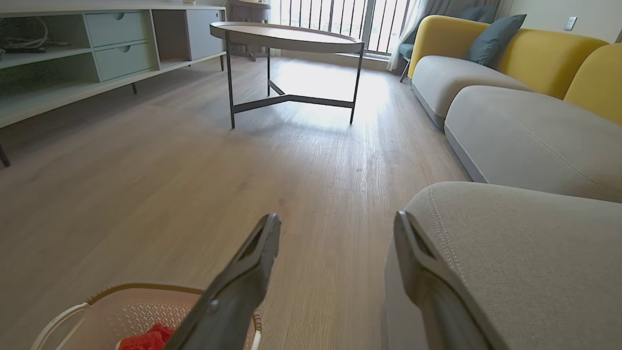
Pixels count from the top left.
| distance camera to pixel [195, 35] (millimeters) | 2076 |
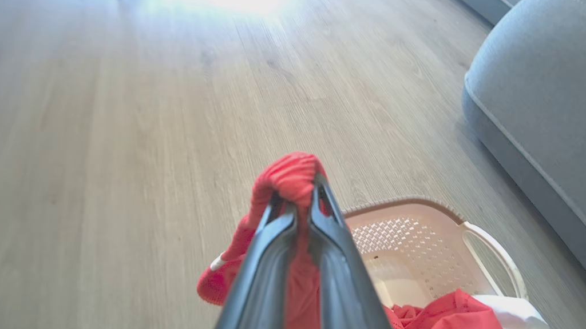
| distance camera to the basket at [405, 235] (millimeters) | 417 |
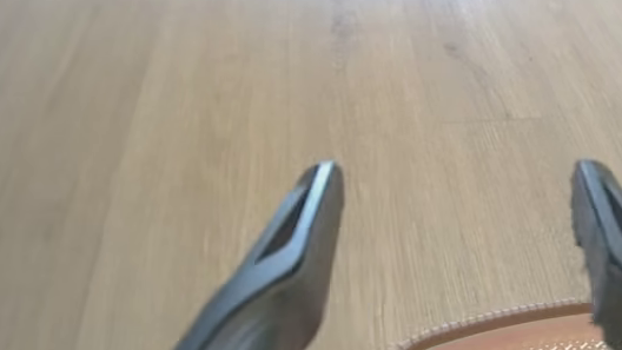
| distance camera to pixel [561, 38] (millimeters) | 839 |
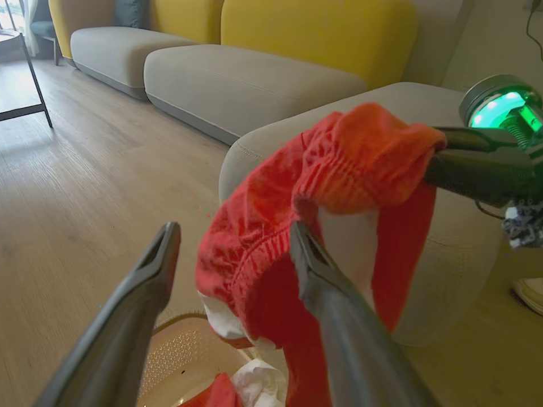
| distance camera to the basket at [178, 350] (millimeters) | 515 |
